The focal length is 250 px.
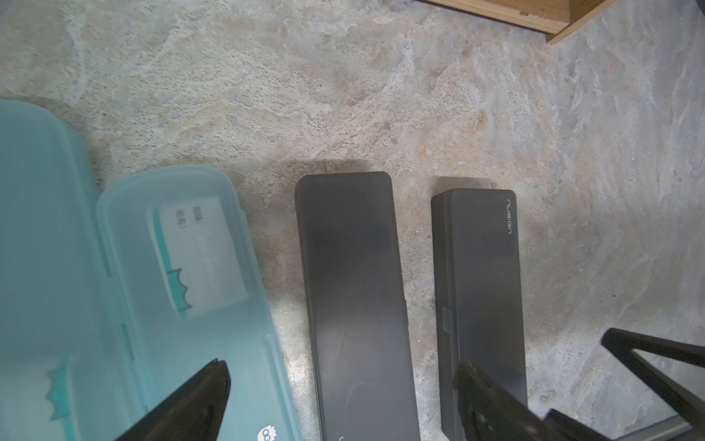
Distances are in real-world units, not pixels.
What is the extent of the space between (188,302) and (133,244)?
1.65 inches

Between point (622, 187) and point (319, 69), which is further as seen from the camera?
point (622, 187)

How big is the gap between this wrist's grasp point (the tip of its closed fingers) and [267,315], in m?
0.077

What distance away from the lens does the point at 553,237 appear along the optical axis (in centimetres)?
25.4

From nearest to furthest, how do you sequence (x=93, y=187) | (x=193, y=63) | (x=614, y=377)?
(x=93, y=187) < (x=193, y=63) < (x=614, y=377)

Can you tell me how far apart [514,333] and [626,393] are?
21.7 centimetres

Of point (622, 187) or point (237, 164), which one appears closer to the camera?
point (237, 164)

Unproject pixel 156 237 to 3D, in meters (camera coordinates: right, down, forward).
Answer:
(-0.105, 0.004, 0.139)

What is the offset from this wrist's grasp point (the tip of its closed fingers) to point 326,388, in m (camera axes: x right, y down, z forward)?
(-0.011, 0.044, 0.062)

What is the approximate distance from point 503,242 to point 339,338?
0.493 feet

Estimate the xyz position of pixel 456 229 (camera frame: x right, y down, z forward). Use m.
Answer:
(0.087, 0.000, 0.191)

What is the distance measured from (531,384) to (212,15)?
1.289 feet

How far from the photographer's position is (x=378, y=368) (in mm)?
166

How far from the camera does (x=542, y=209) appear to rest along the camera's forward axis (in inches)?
9.89

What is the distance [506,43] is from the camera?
244 millimetres

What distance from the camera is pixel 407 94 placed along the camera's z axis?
0.690 ft

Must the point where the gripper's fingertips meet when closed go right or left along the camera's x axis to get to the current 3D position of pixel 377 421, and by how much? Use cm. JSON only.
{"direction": "right", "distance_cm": 2.2}

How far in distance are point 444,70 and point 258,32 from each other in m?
0.159

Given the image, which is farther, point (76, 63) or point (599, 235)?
point (599, 235)

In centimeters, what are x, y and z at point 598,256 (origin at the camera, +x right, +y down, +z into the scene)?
(28.3, 2.8, 27.3)

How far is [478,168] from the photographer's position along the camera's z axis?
229 mm

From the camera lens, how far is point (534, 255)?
0.806 ft

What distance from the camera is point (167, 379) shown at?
13.8 centimetres

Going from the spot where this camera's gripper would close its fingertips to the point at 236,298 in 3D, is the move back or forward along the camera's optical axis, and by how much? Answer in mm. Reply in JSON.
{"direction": "forward", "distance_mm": 54}

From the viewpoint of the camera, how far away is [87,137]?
14.6 cm

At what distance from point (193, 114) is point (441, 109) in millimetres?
197

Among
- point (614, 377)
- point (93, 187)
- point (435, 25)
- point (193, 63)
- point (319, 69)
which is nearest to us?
point (93, 187)
